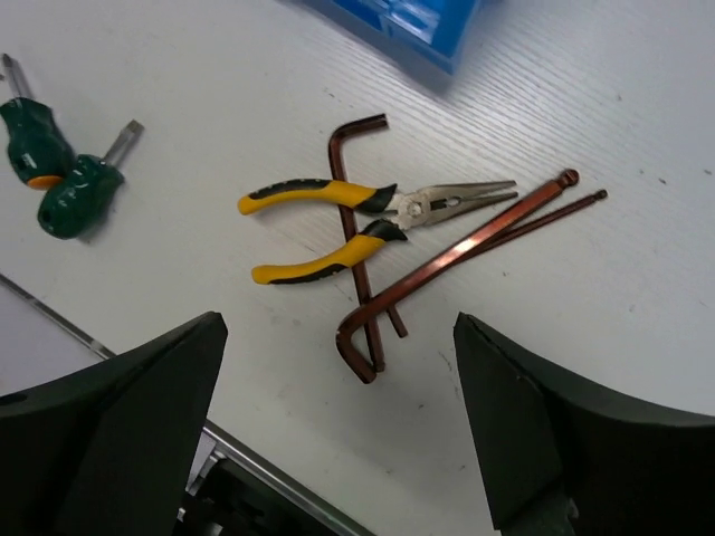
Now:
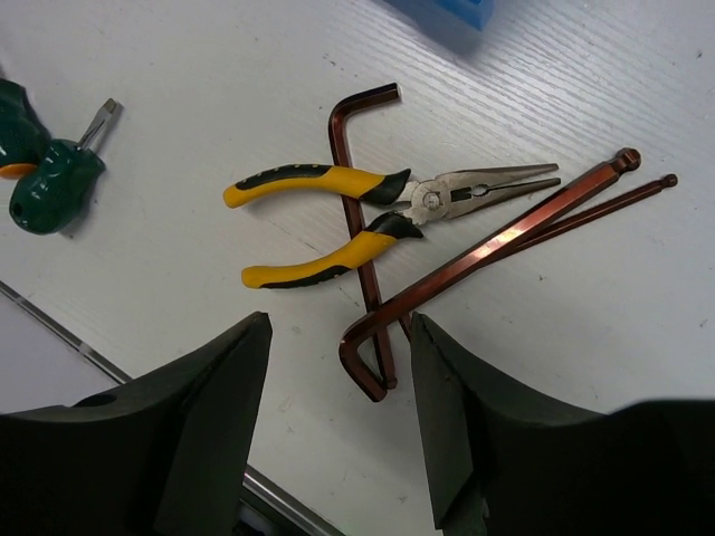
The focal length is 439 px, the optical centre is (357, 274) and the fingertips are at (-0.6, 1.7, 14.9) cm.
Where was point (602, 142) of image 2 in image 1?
[550, 163]
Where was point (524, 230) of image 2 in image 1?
[490, 234]
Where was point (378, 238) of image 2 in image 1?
[370, 240]
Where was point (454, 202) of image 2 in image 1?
[433, 211]
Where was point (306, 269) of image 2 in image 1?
[309, 267]
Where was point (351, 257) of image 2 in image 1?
[347, 256]
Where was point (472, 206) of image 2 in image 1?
[447, 214]
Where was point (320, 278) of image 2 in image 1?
[320, 275]
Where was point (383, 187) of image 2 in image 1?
[375, 198]
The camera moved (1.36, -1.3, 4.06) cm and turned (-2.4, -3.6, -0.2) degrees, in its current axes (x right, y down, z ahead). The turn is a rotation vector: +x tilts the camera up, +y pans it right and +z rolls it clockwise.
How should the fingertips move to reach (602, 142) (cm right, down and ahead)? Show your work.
Match in image 1: (550, 163)
Lens distortion: small, but the shift is too small to rely on once the turn is undone
Depth by eye ≈ 19.8 cm
Right of the camera ≈ 11.2 cm
Down from the camera ≈ -6.0 cm
Offset = (right, down, depth) − fingertips = (11.2, -6.0, 19.8) − (-0.6, 1.7, 14.9) = (11.8, -7.7, 4.9) cm
Would closing now pinch that exact spot? no
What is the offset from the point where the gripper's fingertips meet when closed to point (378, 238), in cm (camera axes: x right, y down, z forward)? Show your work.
Match in image 1: (370, 240)
Lens distortion: small
Without the rotation = (370, 240) rotated by (2.4, 3.6, 0.2) degrees = (398, 221)
Parallax in x = 398 − 378 = 20 px
Pixels from centre = 398 − 357 = 41 px
Depth = (focal length × move right − pixels from centre × move ahead) / parallax = (439 × 1.36 − 41 × 4.06) / 20 = (597.04 − 166.46) / 20 = 430.58 / 20 = 21.5 cm
Right of the camera = (x − centre x) × depth / focal length = (378 − 357) × 21.5 / 439 = 1.0 cm
Down from the camera = (y − centre y) × depth / focal length = (238 − 274) × 21.5 / 439 = -1.8 cm
Offset = (right, down, depth) − fingertips = (1.0, -1.8, 21.5) − (-0.6, 1.7, 14.9) = (1.6, -3.5, 6.6) cm
Would closing now pinch that exact spot? no
